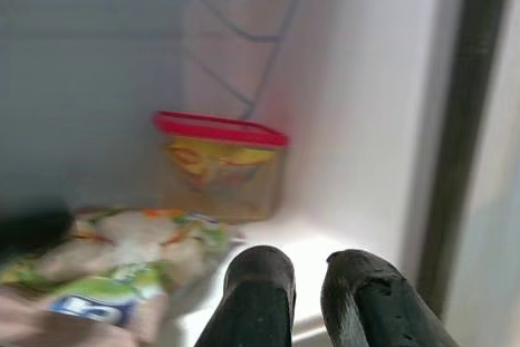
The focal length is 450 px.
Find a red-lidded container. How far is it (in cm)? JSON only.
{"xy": [220, 170], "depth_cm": 34.7}
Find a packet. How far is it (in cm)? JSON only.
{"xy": [88, 298], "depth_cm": 22.2}
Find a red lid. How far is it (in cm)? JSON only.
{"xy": [204, 127], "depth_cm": 34.8}
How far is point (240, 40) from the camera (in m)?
0.35
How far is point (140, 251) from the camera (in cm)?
26.9
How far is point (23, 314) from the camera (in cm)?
21.6
